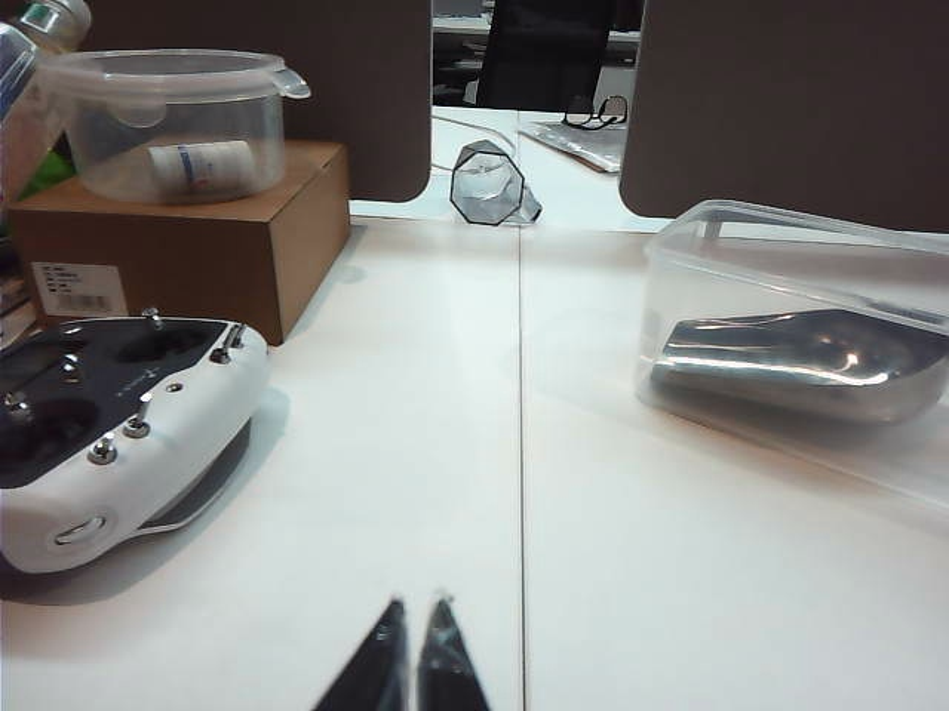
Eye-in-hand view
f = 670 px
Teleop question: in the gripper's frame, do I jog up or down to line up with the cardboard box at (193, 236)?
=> down
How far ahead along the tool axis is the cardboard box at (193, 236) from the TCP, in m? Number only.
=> 0.364
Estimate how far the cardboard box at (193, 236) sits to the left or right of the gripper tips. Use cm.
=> left 18.9
